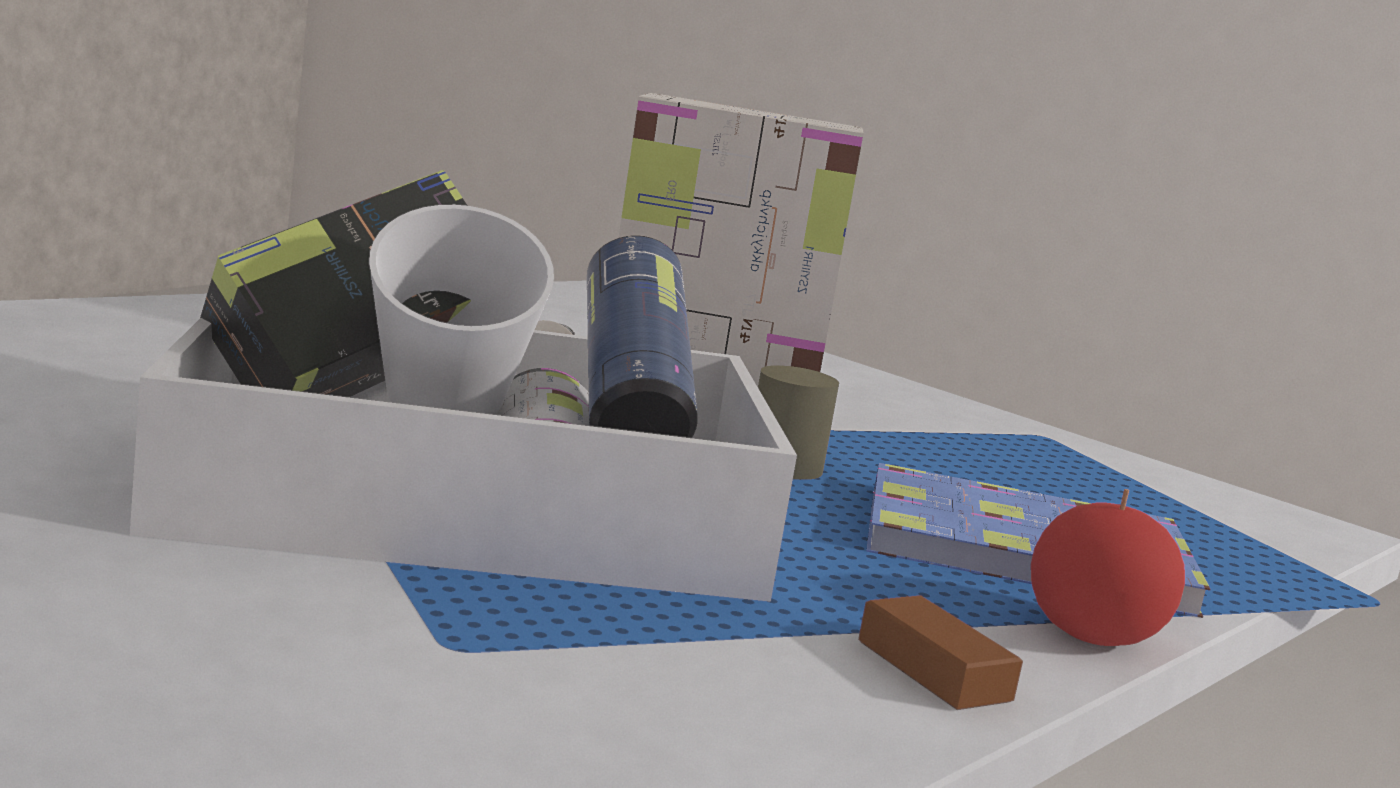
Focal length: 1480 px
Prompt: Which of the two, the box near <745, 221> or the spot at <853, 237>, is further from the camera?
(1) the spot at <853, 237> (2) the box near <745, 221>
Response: (1)

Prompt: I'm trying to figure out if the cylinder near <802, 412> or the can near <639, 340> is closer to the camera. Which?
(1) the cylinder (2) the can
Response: (2)

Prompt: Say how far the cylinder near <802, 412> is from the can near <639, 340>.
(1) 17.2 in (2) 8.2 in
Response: (2)

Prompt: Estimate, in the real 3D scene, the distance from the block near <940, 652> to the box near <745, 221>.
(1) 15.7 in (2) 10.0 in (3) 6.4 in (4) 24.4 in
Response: (1)

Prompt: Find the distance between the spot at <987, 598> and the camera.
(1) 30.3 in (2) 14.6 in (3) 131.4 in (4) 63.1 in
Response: (1)

